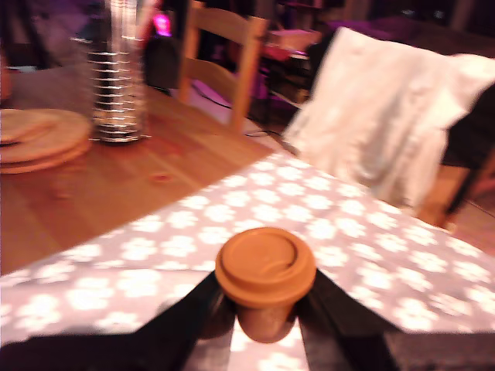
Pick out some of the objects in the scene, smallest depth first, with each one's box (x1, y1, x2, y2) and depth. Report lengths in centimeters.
round wooden coaster: [0, 139, 91, 174], 50.9 cm
round wooden coaster: [0, 109, 53, 145], 51.1 cm
metal wire utensil holder: [73, 0, 148, 143], 52.5 cm
round wooden coaster: [0, 109, 91, 168], 54.6 cm
wooden chair: [418, 148, 495, 228], 55.4 cm
white cloth: [284, 28, 495, 209], 62.3 cm
wooden chair: [0, 50, 12, 103], 67.8 cm
wooden chair: [179, 1, 267, 132], 84.3 cm

